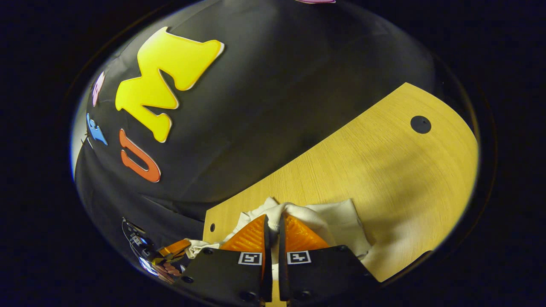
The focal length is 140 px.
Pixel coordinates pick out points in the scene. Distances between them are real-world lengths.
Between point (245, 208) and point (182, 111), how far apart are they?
406mm

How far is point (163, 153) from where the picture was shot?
1.227 ft

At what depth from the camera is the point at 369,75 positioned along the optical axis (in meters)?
0.227

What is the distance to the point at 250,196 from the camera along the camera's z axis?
0.477 m

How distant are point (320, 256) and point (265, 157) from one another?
0.369m

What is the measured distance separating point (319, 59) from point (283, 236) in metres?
0.349

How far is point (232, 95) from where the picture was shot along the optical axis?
26.8 cm

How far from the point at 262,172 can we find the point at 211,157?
182mm

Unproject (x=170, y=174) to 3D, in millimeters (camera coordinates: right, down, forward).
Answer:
(-438, 83, 462)

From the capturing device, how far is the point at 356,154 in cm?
27.7

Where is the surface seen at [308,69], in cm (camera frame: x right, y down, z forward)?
(7.5, -21.5, 23.3)

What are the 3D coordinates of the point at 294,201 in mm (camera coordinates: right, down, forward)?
(55, 129, 329)

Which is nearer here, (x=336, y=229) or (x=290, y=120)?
(x=336, y=229)

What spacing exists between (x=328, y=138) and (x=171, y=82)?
1.495ft

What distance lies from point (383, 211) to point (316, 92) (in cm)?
31.6

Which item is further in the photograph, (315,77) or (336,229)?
(315,77)

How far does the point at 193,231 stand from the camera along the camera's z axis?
74.9 centimetres

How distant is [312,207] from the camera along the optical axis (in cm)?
27.6

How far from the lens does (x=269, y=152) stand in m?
0.401

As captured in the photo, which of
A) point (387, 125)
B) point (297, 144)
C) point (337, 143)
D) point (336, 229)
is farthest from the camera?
point (297, 144)

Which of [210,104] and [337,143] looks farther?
[337,143]

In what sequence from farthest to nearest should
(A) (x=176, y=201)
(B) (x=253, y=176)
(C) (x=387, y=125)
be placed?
(A) (x=176, y=201) > (B) (x=253, y=176) > (C) (x=387, y=125)

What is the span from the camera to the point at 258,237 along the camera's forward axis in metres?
0.091
